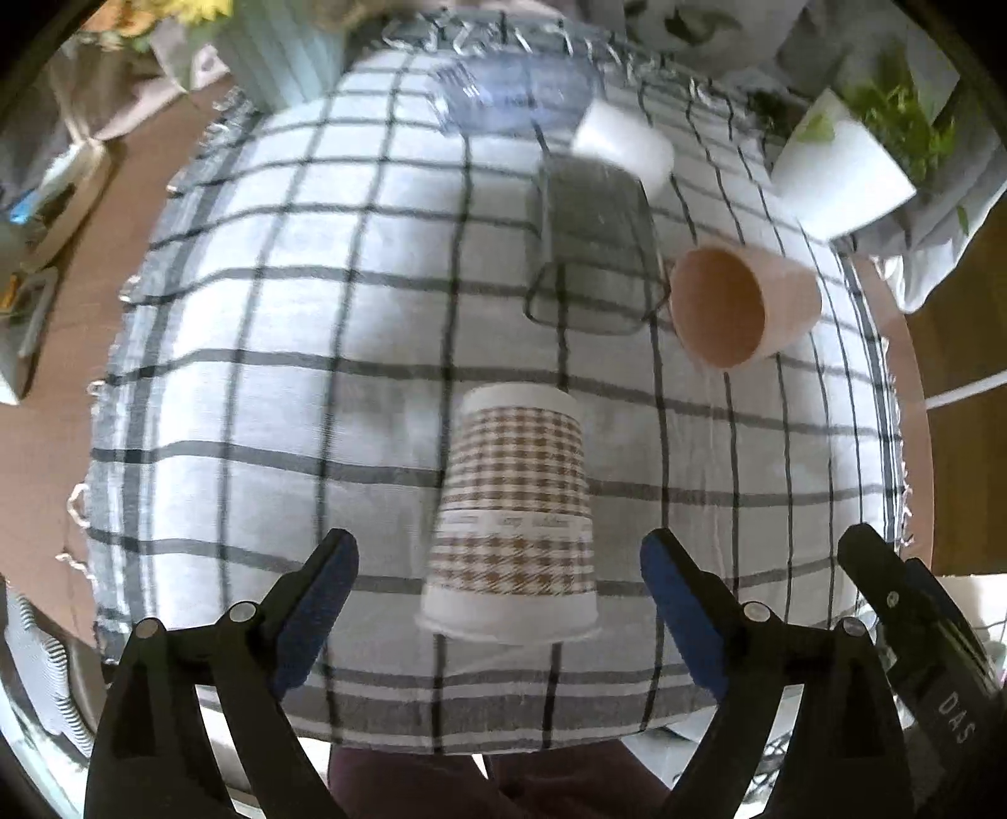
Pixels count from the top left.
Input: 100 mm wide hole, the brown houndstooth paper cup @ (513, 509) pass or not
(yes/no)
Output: Yes
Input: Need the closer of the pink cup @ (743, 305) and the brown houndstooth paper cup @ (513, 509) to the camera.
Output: The brown houndstooth paper cup is closest.
